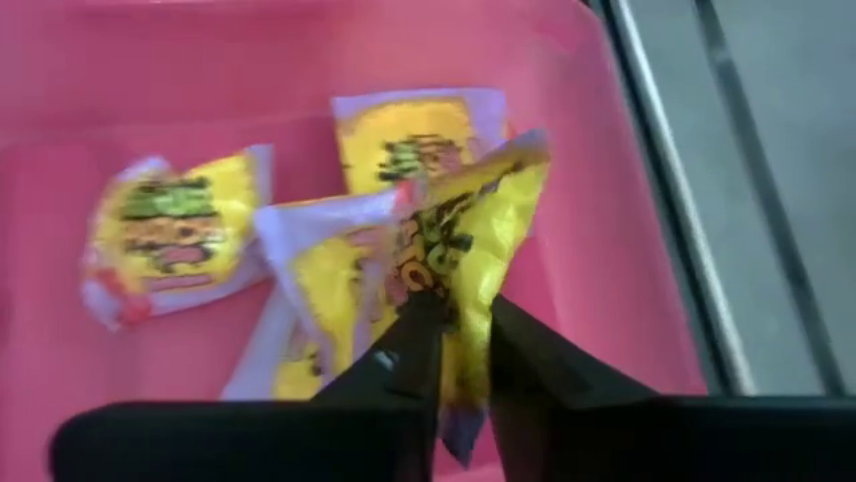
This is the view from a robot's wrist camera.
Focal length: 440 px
[request] distance from fingertips to the yellow packet at pixel (411, 133)?
Options: 0.19 meters | 0.33 meters | 0.07 meters | 0.11 meters
[reply] 0.11 meters
[request] Which way is the pink basket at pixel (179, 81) from the fingertips, left or right, and how far?
Options: right by 0.12 meters | left by 0.12 meters
[reply] left by 0.12 meters
[request] Still short of the pink basket after the jaws advance 0.08 meters straight ahead?
Options: Yes | No
[reply] Yes
